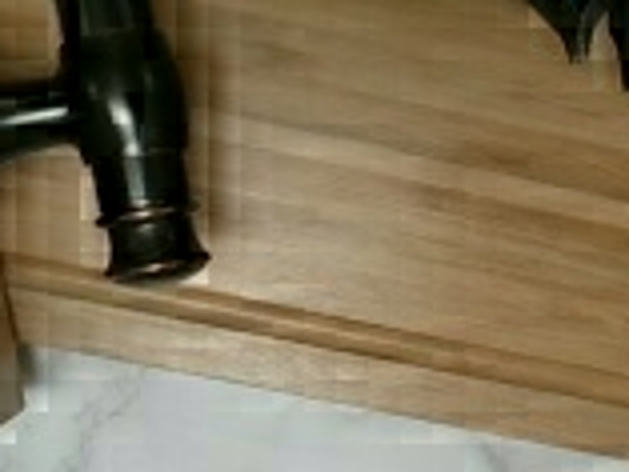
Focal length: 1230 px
[request] Is the gap between the camera and point column 258, row 434 smaller than 50 cm?
[reply] Yes
[request] From the camera, how far is point column 30, row 470? (in cm) A rough figure will do.
[reply] Roughly 38 cm
[request] What is the Euclidean distance between point column 246, row 190 and point column 30, row 470? (in cm) A rough figure will do.
[reply] Roughly 11 cm
[request] depth of point column 94, row 418
(in cm) A rough figure will do.
[reply] Roughly 38 cm
[request] What's the range from the camera to point column 246, row 190? (in cm) A rough figure will do.
[reply] Roughly 36 cm
[request] In this picture, how far from the camera is point column 350, row 394? (in cm) A rough figure will do.
[reply] Roughly 36 cm
[request] Which is closer to where the photo was taken from, point column 150, row 98 or point column 186, row 302?
[reply] Point column 150, row 98
